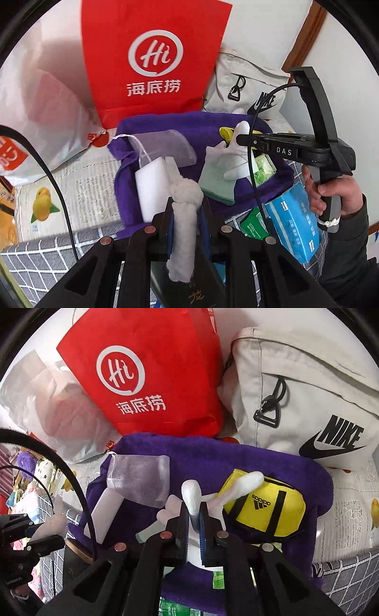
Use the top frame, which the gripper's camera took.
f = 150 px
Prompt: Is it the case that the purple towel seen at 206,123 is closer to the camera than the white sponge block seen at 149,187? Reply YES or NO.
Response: NO

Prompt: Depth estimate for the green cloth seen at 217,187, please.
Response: Around 24cm.

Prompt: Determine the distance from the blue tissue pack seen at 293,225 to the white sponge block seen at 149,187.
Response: roughly 25cm

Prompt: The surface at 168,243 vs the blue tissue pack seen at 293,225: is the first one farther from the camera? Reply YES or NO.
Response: NO

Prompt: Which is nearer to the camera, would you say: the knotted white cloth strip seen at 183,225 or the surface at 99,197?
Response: The knotted white cloth strip seen at 183,225 is in front.

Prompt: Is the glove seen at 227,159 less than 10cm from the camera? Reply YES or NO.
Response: NO

